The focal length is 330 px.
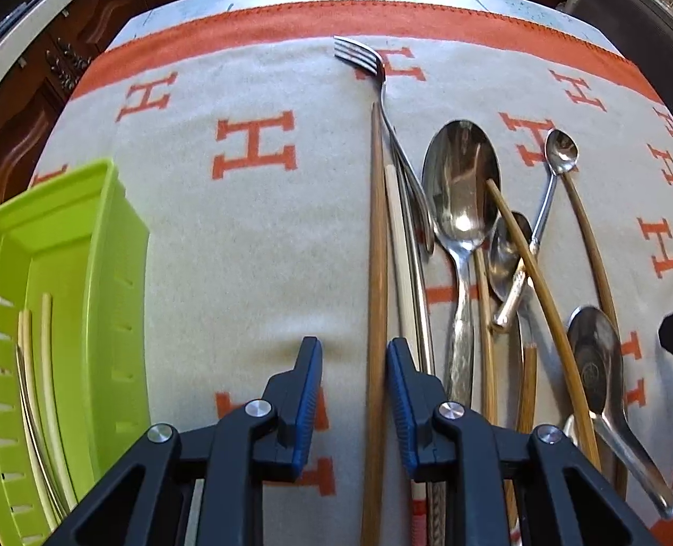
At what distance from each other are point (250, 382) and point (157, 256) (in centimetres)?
7.8

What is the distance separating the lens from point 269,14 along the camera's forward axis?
21.9cm

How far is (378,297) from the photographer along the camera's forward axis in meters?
0.135

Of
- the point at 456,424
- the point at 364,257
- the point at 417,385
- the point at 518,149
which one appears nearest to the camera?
the point at 456,424

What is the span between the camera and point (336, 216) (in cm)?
15.0

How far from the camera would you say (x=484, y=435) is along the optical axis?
0.068 metres

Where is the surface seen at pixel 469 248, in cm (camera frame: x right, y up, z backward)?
(5.9, 1.1, -13.7)

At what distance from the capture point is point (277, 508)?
108 mm

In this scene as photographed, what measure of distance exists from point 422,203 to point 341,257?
0.146 feet

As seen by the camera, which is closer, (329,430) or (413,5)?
(329,430)

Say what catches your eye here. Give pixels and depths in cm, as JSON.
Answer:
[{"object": "brown wooden chopstick", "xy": [376, 332], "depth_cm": 13.1}, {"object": "green tray", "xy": [122, 279], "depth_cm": 11.8}, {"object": "large spoon", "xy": [460, 178], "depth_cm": 13.5}, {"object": "fork", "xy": [360, 53], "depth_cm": 18.8}, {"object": "small teaspoon", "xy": [561, 152], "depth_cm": 15.5}]

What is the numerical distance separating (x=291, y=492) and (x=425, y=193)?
0.144 meters

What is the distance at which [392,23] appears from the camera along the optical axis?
0.209 meters

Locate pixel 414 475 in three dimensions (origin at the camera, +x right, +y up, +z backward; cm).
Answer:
(1.9, -5.1, -6.8)

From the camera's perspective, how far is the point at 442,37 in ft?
0.668

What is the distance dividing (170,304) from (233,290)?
0.107 feet

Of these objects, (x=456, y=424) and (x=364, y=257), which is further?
(x=364, y=257)

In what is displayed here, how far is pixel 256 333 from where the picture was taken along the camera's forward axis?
13.3 cm
